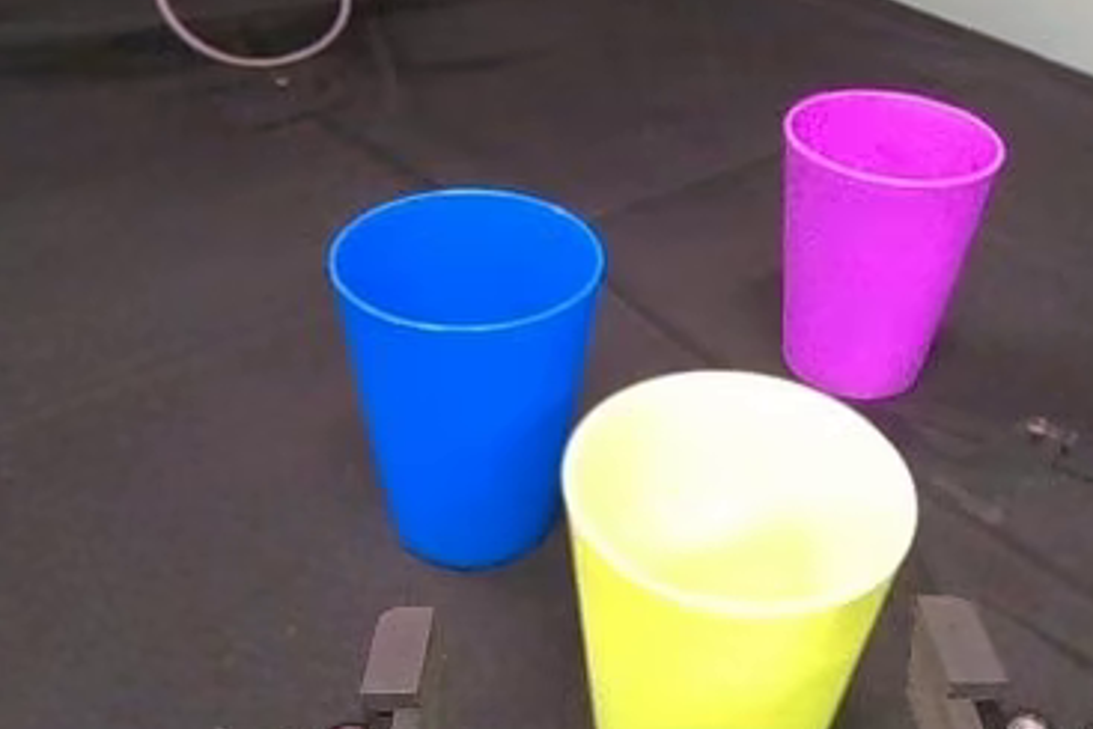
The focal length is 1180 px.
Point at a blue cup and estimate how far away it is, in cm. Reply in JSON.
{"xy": [466, 287], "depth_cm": 31.2}
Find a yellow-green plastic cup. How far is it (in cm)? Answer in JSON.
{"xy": [746, 516], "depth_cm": 24.3}
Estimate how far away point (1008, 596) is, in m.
0.299
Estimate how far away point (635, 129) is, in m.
0.530
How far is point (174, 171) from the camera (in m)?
0.477
